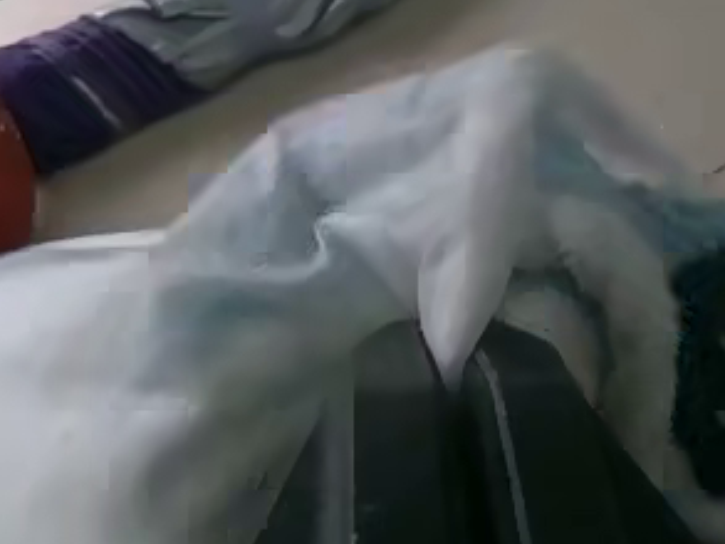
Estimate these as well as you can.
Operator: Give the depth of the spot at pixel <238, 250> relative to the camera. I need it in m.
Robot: Roughly 0.119m.
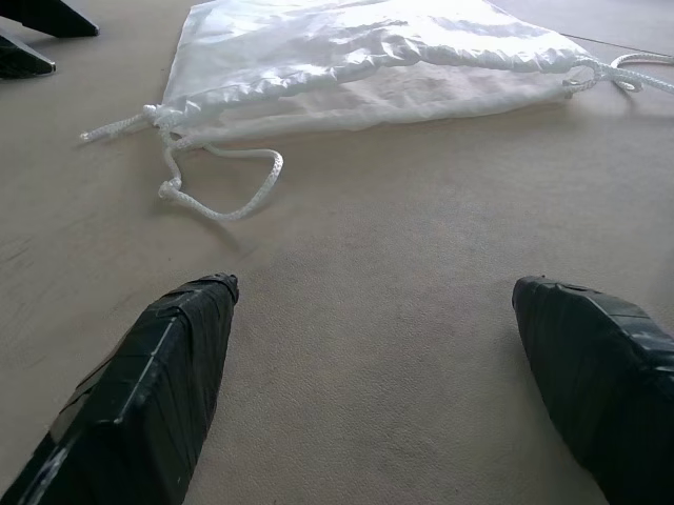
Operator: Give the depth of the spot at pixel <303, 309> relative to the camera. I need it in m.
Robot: Roughly 0.111m.
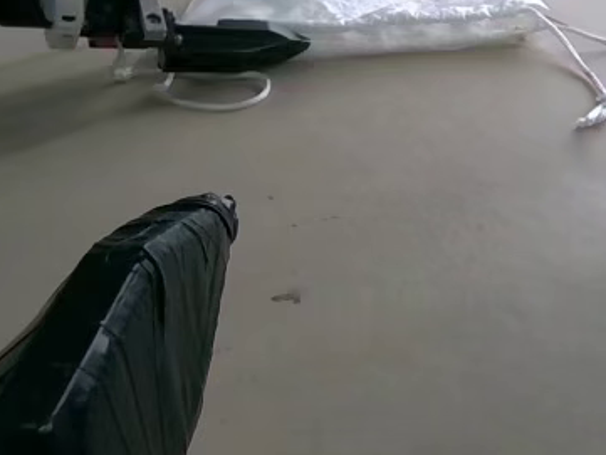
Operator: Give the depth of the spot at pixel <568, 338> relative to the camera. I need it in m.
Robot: Roughly 0.168m.
